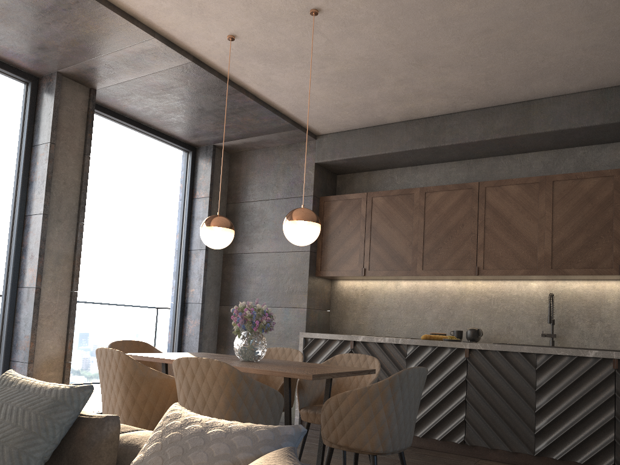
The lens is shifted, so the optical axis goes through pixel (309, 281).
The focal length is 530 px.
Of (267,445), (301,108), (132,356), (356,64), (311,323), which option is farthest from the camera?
(311,323)

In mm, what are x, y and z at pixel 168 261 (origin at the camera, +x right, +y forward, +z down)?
(-1556, 5884, -216)

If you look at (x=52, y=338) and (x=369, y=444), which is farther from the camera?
(x=52, y=338)

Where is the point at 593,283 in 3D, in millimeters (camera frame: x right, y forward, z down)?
(2457, 4631, 19)

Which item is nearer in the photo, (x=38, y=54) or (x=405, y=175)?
(x=38, y=54)

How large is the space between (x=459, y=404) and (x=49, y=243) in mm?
3676

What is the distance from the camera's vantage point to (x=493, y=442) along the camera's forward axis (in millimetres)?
4395

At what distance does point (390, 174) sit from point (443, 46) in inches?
79.5

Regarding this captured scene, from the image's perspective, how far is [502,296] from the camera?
16.5 ft

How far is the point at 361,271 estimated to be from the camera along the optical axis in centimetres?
541

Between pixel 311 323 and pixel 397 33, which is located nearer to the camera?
pixel 397 33

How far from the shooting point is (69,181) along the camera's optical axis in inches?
180

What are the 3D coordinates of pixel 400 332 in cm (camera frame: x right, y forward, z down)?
(93, 551, 53)

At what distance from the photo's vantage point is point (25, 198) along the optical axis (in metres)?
4.47

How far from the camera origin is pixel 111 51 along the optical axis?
159 inches

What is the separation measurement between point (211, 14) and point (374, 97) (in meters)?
1.67

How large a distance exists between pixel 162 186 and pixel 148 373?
3.41 m

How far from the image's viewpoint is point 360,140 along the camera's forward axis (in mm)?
5433

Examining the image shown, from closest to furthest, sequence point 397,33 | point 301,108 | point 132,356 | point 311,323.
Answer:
point 132,356
point 397,33
point 301,108
point 311,323

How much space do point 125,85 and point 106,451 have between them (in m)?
3.82

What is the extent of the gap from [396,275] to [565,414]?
1908 millimetres

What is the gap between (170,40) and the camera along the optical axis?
3938 mm

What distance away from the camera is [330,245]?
566 cm
